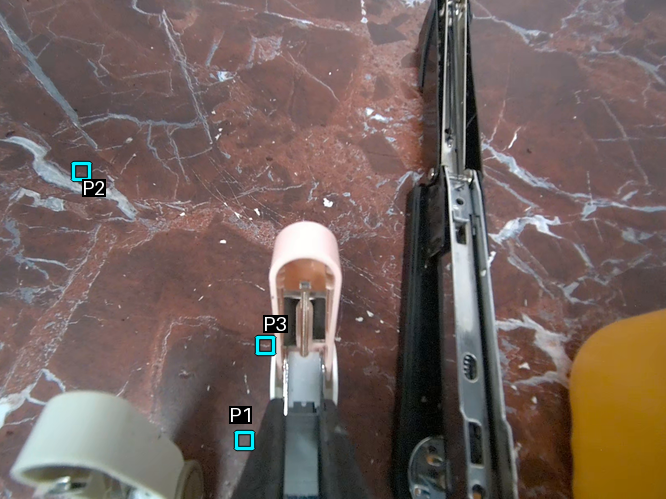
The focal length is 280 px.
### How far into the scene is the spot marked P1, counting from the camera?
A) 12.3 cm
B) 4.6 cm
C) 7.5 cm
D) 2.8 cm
A) 12.3 cm

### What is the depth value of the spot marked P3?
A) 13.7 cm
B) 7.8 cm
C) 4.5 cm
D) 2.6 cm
A) 13.7 cm

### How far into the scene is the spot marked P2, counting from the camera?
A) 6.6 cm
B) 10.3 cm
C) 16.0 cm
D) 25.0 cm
C) 16.0 cm

